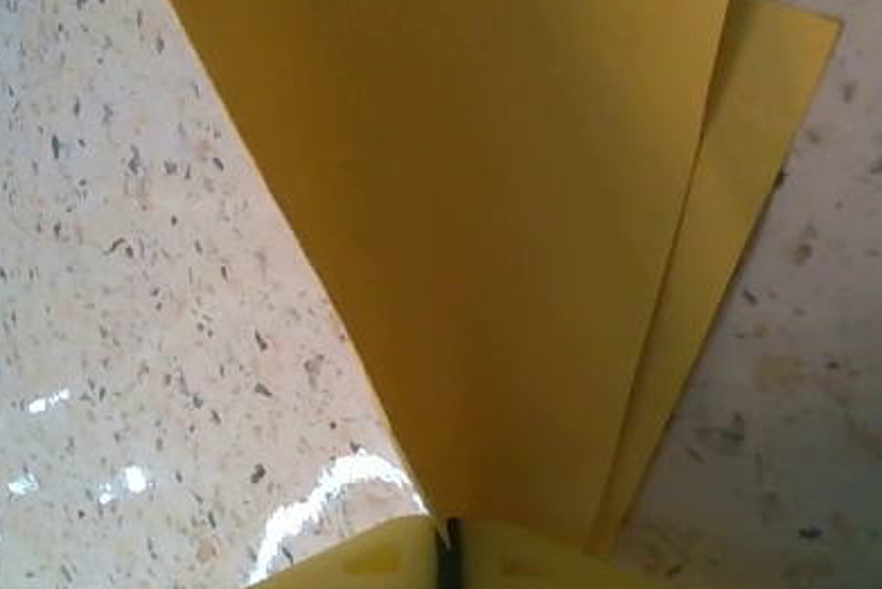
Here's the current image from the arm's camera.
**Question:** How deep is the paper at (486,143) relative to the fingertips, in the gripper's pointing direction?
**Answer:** 18 mm

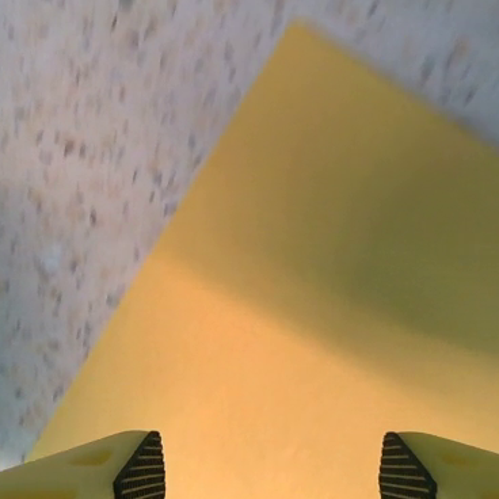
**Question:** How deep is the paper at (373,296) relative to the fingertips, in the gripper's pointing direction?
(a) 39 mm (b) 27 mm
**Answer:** a

